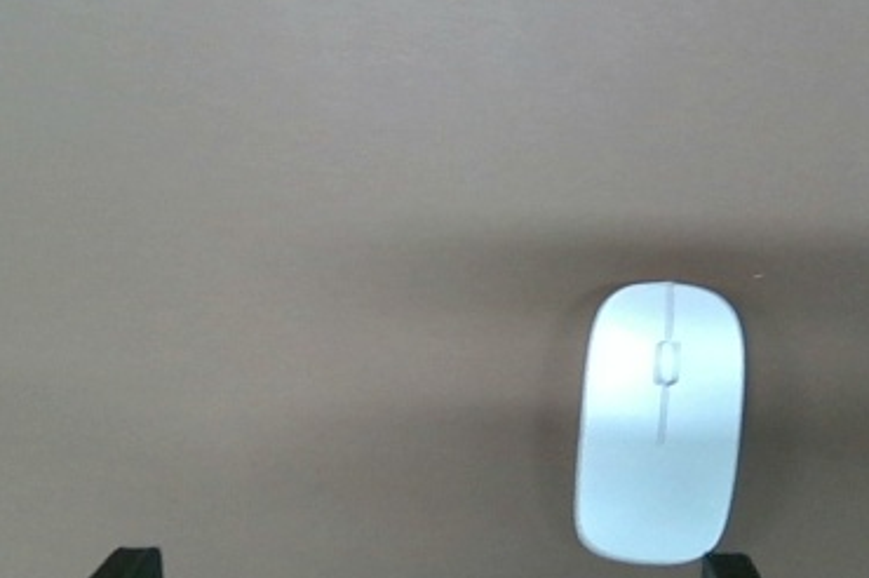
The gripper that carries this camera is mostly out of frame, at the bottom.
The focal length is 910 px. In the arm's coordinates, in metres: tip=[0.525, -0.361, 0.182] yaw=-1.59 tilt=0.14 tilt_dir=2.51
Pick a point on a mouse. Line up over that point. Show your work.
Mouse: pixel (663, 370)
Spot straight below the gripper: (505, 286)
Offset right in the picture ≈ 0.060 m
Offset up in the picture ≈ -0.026 m
Picture right, in the arm's axes = (cos(yaw), sin(yaw)) = (cos(-1.59), sin(-1.59)) = (-0.019, -1.000)
Picture up, in the arm's axes = (-sin(yaw), cos(yaw)) = (1.000, -0.019)
Move = offset right · picture right + offset up · picture up = 0.060 · (-0.019, -1.000) + (-0.026) · (1.000, -0.019) = (-0.027, -0.060) m
New position = tip + move = (0.525, -0.361) + (-0.027, -0.060) = (0.498, -0.421) m
Distance to move = √((-0.027)² + (-0.060)²) = 0.066 m
Already lined up (within 0.02 m)? 0.066 ≥ 0.02, so no
